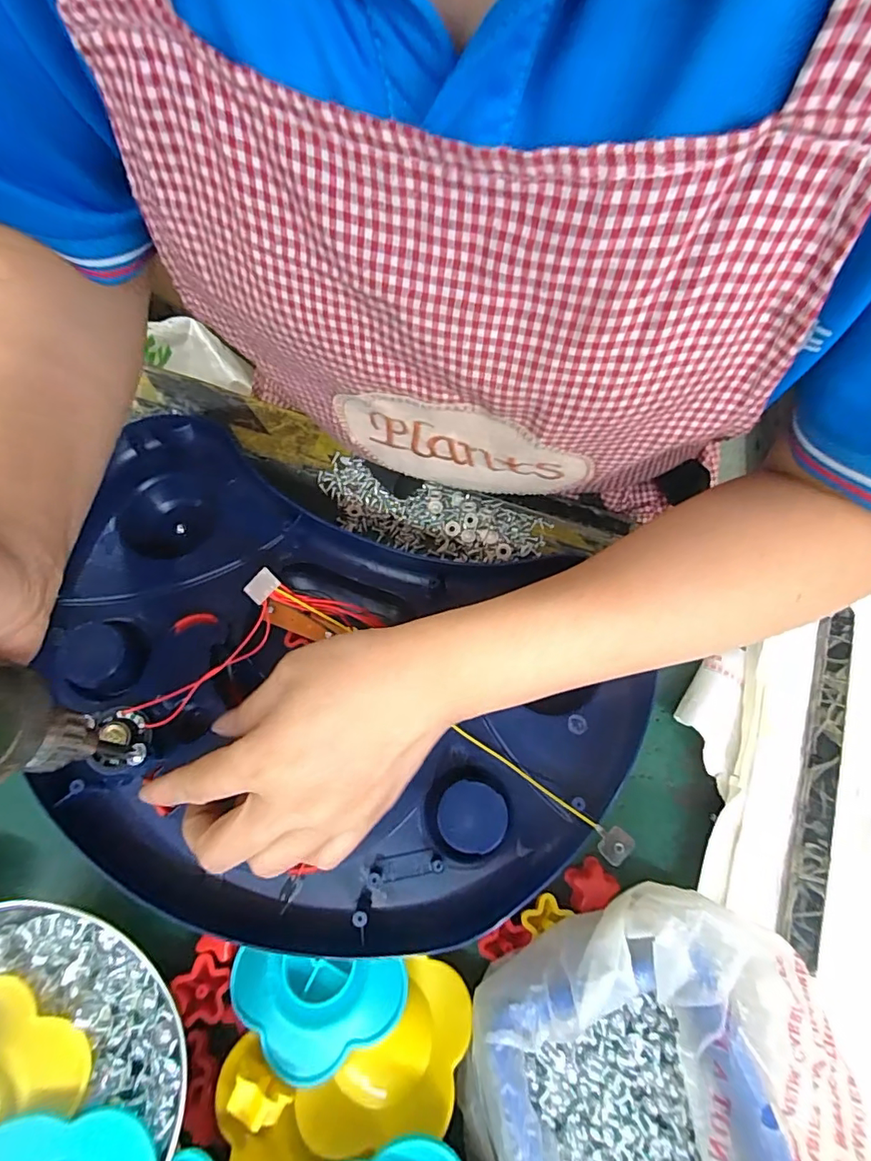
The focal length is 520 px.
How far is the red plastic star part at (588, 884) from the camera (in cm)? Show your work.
Opposite edges: (569, 908), (615, 877)
Real size ≈ 2.8 cm
Apparent size = √((615 − 569)² + (908 − 877)²) = 55 px
Depth = focal length × real size ÷ apparent size = 520 × 2.8 ÷ 55 = 26.5 cm
